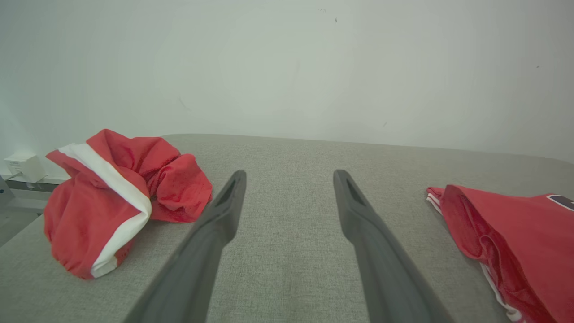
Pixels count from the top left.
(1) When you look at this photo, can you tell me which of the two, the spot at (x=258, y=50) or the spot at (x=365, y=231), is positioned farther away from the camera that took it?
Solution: The spot at (x=258, y=50)
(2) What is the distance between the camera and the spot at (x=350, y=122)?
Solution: 63.1 cm
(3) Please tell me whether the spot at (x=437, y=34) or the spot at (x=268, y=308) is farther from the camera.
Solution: The spot at (x=437, y=34)
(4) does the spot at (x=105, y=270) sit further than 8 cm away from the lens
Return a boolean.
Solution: True
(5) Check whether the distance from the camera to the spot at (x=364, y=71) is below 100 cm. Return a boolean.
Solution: True
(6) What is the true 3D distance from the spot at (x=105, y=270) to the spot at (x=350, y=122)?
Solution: 59.7 cm
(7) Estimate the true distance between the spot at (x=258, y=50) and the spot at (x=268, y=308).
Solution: 54.4 cm
